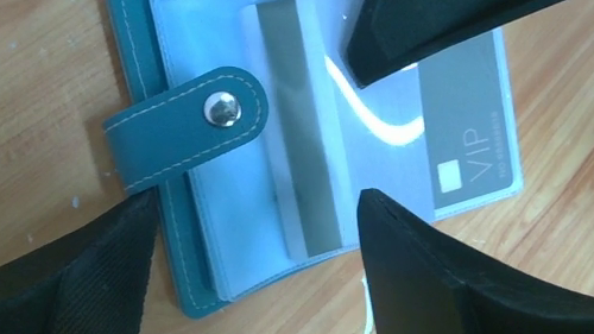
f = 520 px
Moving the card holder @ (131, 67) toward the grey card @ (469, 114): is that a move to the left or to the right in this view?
right
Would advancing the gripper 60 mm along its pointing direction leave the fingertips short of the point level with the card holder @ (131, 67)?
no
